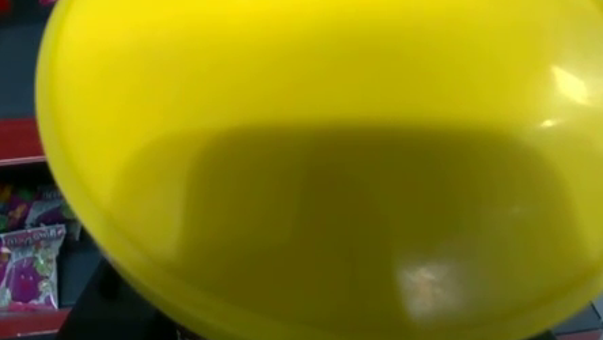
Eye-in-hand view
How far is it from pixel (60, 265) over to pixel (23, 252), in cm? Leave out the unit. 6.3
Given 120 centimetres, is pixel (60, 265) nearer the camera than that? yes
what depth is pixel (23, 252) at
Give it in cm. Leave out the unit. 67.6
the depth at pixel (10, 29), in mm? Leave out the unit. 432
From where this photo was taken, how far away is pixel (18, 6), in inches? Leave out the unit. 18.1
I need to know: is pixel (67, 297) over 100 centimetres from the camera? no
